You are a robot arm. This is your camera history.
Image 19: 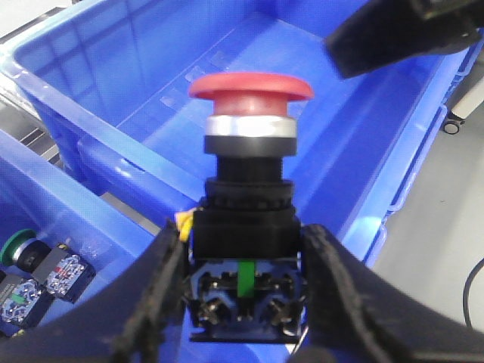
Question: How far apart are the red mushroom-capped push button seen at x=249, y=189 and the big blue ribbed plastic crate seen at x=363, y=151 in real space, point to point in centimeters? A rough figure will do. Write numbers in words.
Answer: thirty-nine centimetres

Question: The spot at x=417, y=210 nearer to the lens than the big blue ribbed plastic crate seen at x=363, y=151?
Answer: no

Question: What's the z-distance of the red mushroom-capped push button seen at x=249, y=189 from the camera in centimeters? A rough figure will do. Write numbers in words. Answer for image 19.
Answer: eleven centimetres

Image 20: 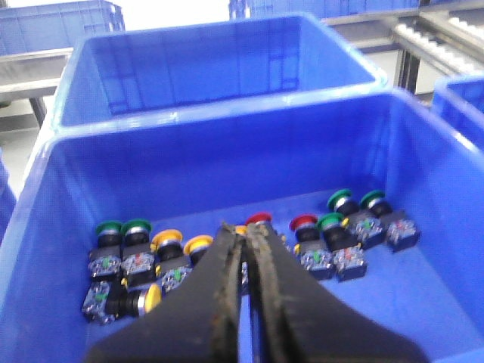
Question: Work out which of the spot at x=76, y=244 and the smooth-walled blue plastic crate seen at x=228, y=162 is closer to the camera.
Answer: the spot at x=76, y=244

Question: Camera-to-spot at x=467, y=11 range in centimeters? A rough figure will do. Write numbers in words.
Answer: one hundred twelve centimetres

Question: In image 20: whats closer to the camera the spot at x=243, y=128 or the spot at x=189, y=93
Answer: the spot at x=243, y=128

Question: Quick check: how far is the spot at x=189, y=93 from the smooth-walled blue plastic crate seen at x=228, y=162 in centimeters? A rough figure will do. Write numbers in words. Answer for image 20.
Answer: thirty centimetres

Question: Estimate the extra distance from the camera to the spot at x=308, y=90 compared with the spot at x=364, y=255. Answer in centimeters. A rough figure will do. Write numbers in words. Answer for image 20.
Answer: twenty-six centimetres

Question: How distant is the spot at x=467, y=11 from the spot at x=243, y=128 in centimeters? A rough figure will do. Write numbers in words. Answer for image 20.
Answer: one hundred three centimetres

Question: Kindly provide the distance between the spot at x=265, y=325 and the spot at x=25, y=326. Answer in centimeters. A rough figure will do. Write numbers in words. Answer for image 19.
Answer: twenty-nine centimetres

